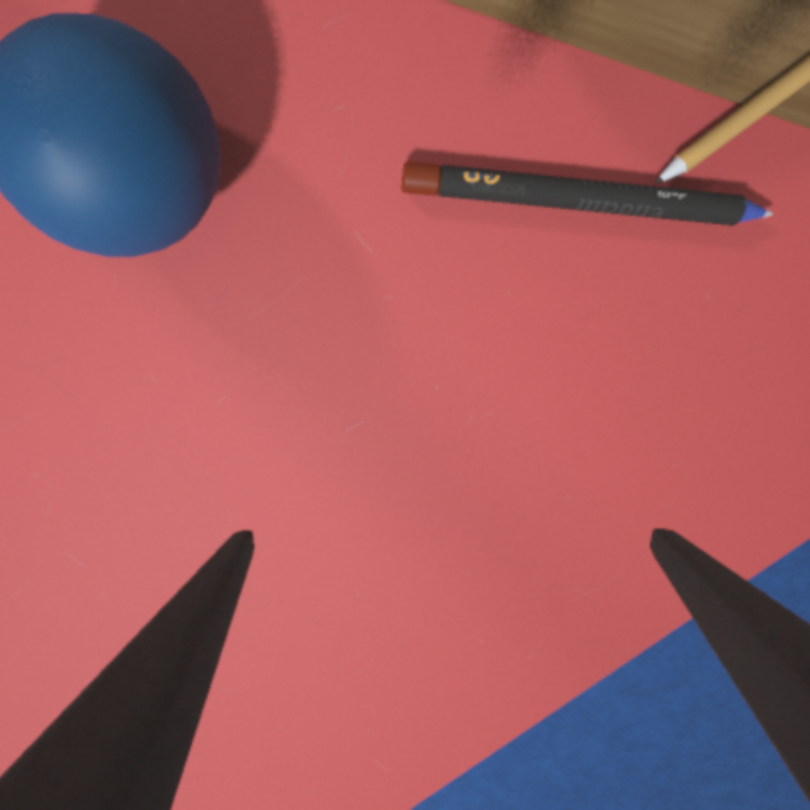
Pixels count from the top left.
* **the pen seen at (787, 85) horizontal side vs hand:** right
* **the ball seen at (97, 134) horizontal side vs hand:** left
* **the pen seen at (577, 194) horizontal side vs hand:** right
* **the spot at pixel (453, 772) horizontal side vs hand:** right
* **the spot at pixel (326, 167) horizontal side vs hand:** left
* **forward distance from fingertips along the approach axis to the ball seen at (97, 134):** 0.08 m
